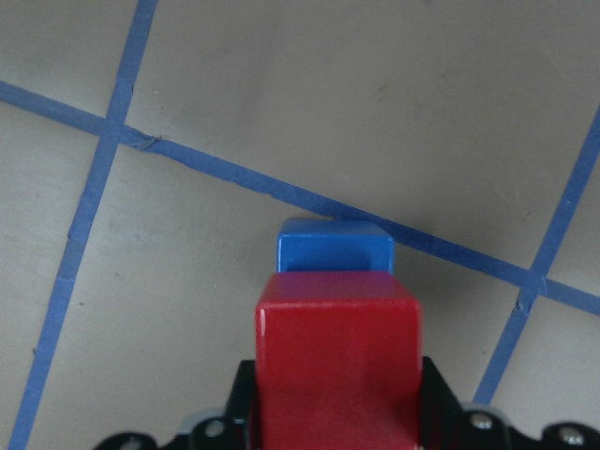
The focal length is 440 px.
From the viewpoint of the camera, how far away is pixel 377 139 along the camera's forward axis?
226mm

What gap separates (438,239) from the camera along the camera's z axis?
232 millimetres

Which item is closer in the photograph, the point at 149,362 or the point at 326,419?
the point at 326,419

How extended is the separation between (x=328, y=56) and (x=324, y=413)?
0.168m

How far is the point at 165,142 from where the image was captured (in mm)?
226

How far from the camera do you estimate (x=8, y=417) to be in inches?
9.68

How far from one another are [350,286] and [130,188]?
0.138 meters

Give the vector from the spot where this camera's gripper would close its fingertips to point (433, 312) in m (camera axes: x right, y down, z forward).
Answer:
(0.060, -0.010, 0.078)

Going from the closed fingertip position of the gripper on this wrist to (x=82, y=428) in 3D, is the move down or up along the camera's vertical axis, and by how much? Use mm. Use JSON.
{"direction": "down", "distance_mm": 58}

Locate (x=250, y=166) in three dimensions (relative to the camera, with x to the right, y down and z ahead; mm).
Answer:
(-27, -31, 227)

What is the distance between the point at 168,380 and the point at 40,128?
5.92 inches

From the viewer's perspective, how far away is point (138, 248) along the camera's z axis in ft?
0.765

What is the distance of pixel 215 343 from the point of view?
24.0cm

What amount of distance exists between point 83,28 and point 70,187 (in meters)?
0.080

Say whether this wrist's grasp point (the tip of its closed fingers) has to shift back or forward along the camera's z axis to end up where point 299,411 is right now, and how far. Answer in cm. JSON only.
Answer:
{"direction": "back", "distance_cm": 2.9}

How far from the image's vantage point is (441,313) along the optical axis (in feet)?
0.780

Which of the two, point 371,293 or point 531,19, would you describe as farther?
point 531,19

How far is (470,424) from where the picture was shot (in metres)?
0.109

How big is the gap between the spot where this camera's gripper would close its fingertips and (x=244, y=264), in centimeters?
9.3

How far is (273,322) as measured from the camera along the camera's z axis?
13.0cm

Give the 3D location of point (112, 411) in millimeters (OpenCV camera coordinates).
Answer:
(-107, 105, 245)

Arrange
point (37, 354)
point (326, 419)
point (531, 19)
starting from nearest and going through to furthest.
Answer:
1. point (326, 419)
2. point (531, 19)
3. point (37, 354)

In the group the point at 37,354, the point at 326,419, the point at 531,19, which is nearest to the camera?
the point at 326,419

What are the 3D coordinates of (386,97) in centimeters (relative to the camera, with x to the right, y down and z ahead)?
(4.3, -6.5, 22.3)

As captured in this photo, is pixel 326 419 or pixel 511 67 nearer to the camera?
pixel 326 419

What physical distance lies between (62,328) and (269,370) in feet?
0.536

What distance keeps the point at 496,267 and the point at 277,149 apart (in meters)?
0.133
